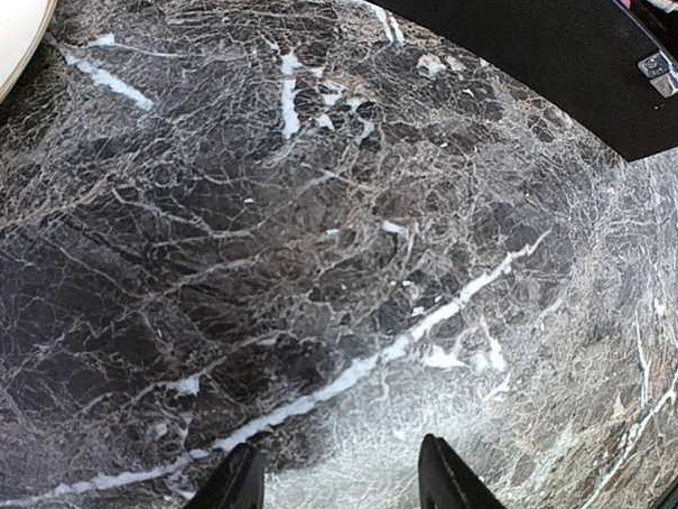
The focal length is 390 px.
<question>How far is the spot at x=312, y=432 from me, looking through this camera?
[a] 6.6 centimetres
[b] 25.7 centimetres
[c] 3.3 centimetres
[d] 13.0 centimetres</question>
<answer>[d] 13.0 centimetres</answer>
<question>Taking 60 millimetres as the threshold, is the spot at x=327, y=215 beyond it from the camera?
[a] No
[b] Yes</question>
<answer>[b] Yes</answer>
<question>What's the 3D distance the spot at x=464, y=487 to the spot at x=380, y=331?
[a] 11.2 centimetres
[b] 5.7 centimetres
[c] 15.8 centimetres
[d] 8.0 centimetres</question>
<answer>[d] 8.0 centimetres</answer>
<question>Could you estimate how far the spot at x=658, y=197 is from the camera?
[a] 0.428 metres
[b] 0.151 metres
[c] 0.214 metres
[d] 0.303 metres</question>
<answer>[c] 0.214 metres</answer>
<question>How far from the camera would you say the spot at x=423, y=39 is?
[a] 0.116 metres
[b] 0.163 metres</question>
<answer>[b] 0.163 metres</answer>
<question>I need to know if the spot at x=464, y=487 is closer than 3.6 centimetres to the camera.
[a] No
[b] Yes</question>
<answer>[a] No</answer>
